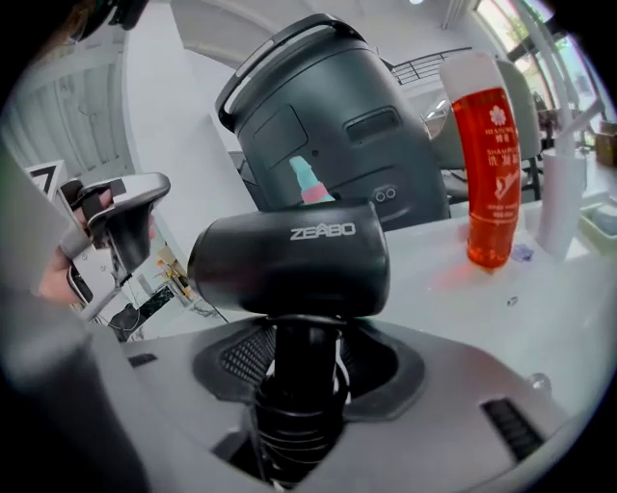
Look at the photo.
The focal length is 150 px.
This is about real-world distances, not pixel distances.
How far is it from the spot at pixel (268, 142) over to the spot at pixel (322, 328)? Reply in plain English.
=> The actual distance between the spot at pixel (268, 142) and the spot at pixel (322, 328) is close to 17.5 inches.
I want to know how far the spot at pixel (287, 324) is from the camera. Reply in plain English.
=> The camera sees the spot at pixel (287, 324) at a depth of 3.4 inches.
Could you check which is nearer to the camera, the spot at pixel (237, 283) or the spot at pixel (268, 142)? Reply in plain English.
=> The nearer to the camera, of the spot at pixel (237, 283) and the spot at pixel (268, 142), is the spot at pixel (237, 283).
Between the spot at pixel (272, 243) and the spot at pixel (411, 141), how much farther out is the latter? Reply in plain English.
=> The spot at pixel (411, 141) sits deeper in the scene than the spot at pixel (272, 243), by 6.3 inches.
Check whether the distance from the camera to the spot at pixel (322, 328) exceeds 5 inches. Answer yes or no.
=> no
Could you estimate how far the spot at pixel (187, 172) is from the camera? Reply in plain English.
=> The depth at the spot at pixel (187, 172) is 10.3 inches.
